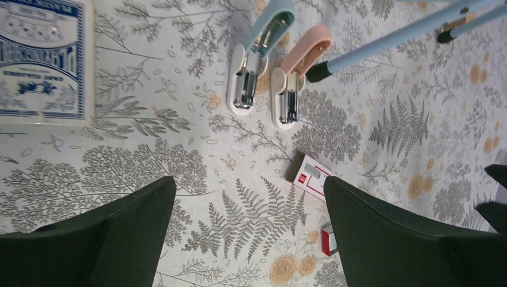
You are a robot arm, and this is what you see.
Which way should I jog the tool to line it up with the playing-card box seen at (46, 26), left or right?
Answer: left
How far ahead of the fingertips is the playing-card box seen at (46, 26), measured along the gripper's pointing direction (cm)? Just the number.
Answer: 8.7
